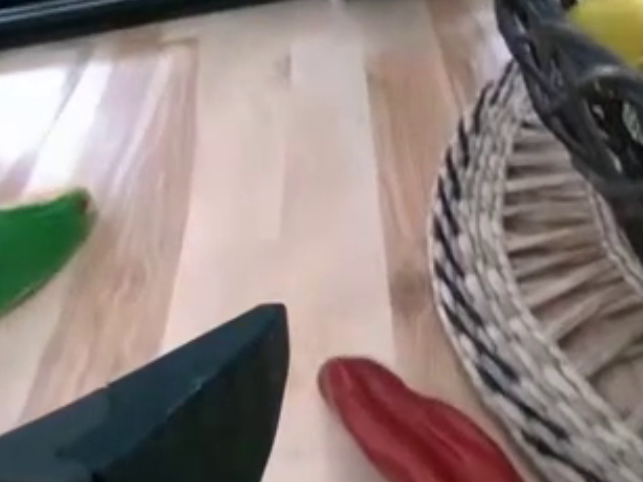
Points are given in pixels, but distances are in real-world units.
range pixel <97, 260> to pixel <42, 353>:
2 inches
pixel <298, 476> to pixel <158, 237> dist:
6 inches
farther item, pixel <298, 476> vs pixel <55, 321>:
Pixel <55, 321>
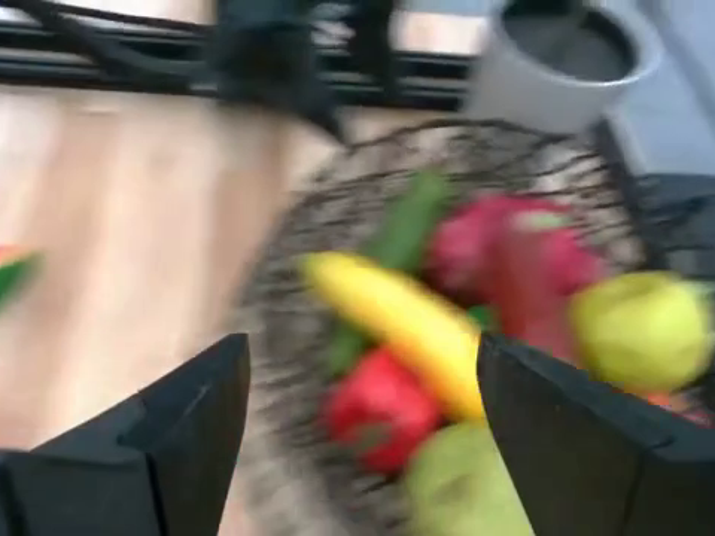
range pixel <67, 422> to pixel <416, 37>:
21 inches
pixel <538, 451> to pixel <358, 221> dist:
14 inches
farther item, pixel <416, 37> vs pixel <358, 221>:
Pixel <416, 37>
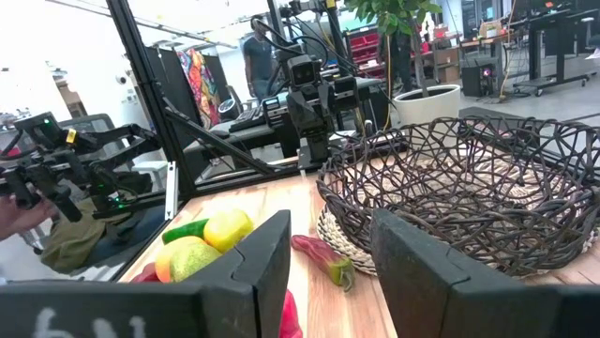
range pixel <207, 276> to pixel <71, 294>:
1 inch
pixel <304, 191> to pixel <379, 253> dist:
21 inches
farther item, pixel <207, 276> vs pixel <556, 264>:
Pixel <556, 264>
